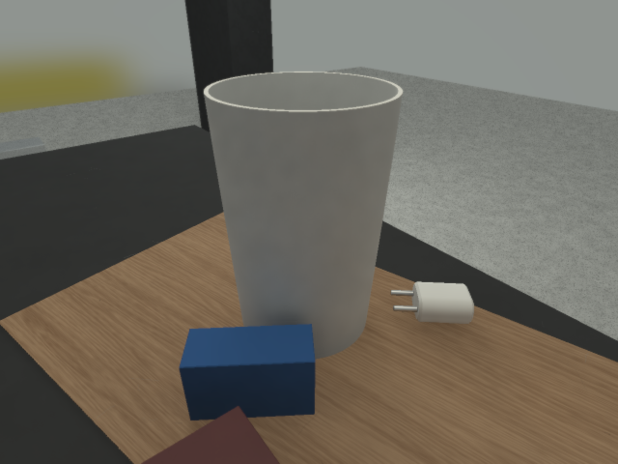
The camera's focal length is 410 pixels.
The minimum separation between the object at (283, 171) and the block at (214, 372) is 1.1 cm.
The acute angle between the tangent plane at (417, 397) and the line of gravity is 90 degrees.
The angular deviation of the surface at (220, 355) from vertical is 90 degrees.
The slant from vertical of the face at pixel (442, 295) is 88 degrees.
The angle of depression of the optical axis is 30 degrees.
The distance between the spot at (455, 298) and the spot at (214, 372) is 18.3 cm.
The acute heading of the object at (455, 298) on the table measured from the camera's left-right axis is 4 degrees.
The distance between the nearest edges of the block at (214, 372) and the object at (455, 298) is 8.1 cm.
